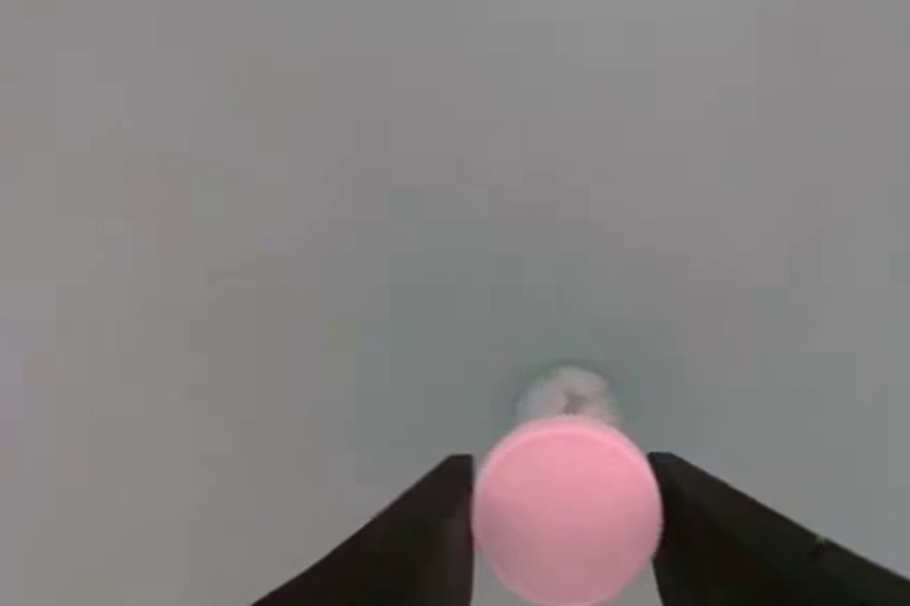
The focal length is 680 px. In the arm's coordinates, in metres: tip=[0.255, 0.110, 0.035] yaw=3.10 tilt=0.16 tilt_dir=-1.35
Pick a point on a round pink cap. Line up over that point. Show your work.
Round pink cap: pixel (565, 505)
Spot straight below the gripper: (557, 478)
Gap right in the picture: about 0.000 m
Gap up in the picture: about 0.004 m
Picture right, in the arm's axes = (cos(yaw), sin(yaw)) = (cos(3.10), sin(3.10)) = (-0.999, 0.042)
Picture up, in the arm's axes = (-sin(yaw), cos(yaw)) = (-0.042, -0.999)
Move = gap right * picture right + gap up * picture up = 0.000 * (-0.999, 0.042) + 0.004 * (-0.042, -0.999) = (0.000, -0.004) m
Target = tip + move = (0.255, 0.110) + (0.000, -0.004) = (0.255, 0.106) m
Distance to move = sqrt(0.000^2 + (-0.004)^2) = 0.004 m
Lined up to begin with (within 0.02 m)? 0.004 < 0.02, so yes
